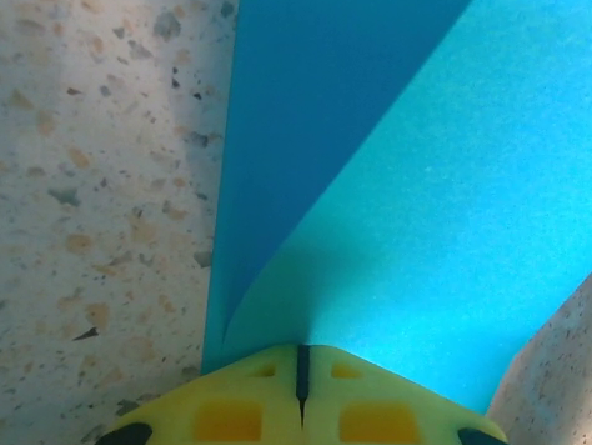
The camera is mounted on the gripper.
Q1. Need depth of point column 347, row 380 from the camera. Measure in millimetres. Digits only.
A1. 76

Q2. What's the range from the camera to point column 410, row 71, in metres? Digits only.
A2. 0.09

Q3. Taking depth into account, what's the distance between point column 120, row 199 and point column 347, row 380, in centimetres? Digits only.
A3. 4

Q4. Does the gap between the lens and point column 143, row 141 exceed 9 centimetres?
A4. no

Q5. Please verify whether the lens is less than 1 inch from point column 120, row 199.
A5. no

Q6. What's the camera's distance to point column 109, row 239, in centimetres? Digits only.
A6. 7

